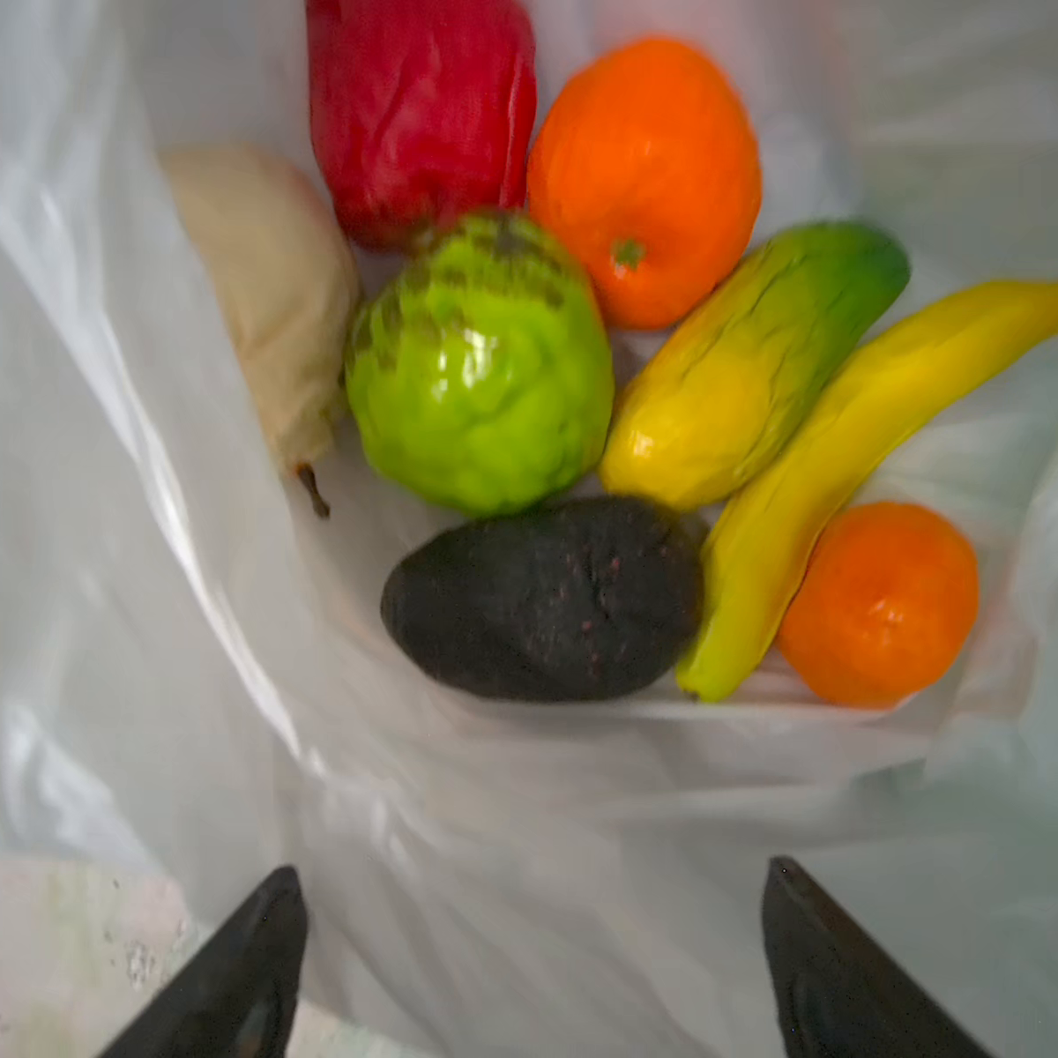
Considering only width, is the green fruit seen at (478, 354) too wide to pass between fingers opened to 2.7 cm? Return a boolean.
true
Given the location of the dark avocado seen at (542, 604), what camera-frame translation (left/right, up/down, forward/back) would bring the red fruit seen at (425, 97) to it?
right 2.9 cm / down 11.8 cm / back 0.6 cm
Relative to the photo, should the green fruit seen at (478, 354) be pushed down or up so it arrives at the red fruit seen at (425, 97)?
up
